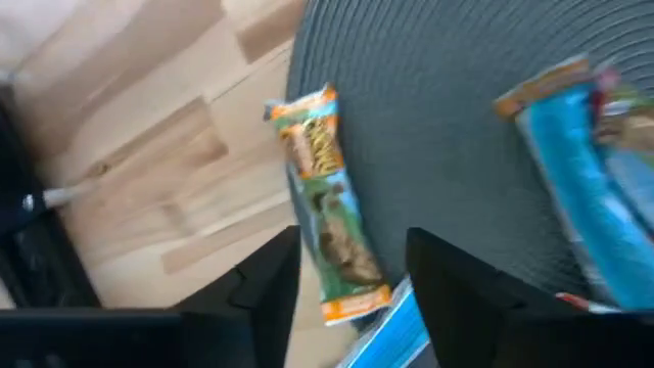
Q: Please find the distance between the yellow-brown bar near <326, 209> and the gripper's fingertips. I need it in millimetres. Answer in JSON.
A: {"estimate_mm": 88}
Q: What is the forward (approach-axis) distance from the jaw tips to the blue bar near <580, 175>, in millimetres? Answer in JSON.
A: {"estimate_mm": 47}
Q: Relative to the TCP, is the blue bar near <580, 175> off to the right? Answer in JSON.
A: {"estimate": true}
